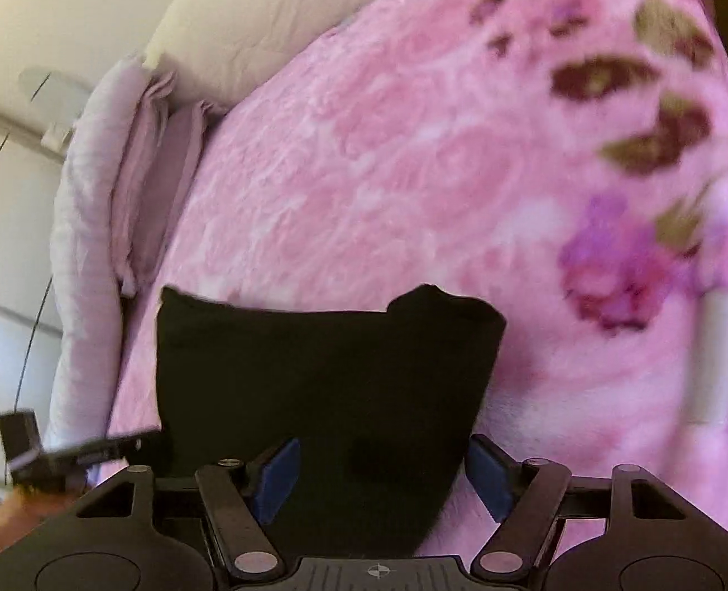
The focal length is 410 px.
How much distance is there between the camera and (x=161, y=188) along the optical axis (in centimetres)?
73.3

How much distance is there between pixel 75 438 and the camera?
2.115ft

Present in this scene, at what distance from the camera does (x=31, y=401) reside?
1.555 meters

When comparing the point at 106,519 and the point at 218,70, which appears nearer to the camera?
the point at 106,519

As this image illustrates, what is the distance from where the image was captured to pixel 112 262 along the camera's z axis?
0.718 m

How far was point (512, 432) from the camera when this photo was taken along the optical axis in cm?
15.4

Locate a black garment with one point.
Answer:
(324, 380)

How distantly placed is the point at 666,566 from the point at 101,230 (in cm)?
85.0

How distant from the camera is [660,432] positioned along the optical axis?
111 mm

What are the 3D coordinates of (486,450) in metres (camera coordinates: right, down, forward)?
(0.035, 0.044, 0.109)

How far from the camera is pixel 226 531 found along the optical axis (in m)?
0.061

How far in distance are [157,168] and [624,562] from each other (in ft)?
2.833

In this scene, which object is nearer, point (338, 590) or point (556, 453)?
point (338, 590)

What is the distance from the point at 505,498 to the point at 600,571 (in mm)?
45

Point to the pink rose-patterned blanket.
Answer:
[407,168]

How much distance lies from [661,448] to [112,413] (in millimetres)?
852

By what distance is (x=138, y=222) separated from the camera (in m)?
0.731

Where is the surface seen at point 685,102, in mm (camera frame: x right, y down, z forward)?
(144, -93, 131)

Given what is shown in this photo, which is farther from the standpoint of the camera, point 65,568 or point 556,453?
point 556,453
